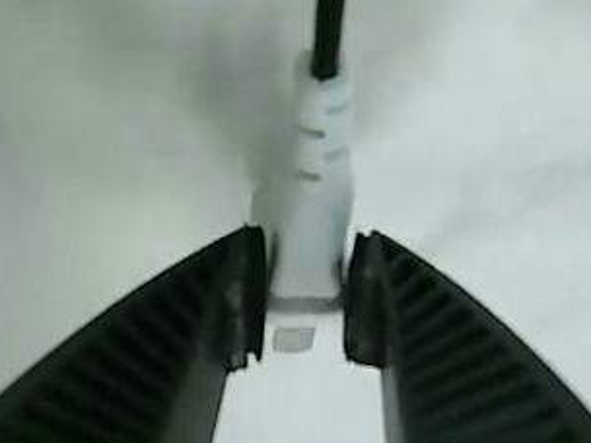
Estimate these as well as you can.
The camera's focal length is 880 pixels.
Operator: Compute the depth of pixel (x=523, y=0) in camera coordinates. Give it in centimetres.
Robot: 11.6 centimetres
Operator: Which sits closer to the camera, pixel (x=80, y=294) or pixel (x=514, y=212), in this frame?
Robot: pixel (x=514, y=212)
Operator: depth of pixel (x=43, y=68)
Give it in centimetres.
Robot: 13.1 centimetres
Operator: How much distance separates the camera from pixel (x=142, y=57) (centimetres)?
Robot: 12.8 centimetres
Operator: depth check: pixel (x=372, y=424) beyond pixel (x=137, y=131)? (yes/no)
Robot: yes
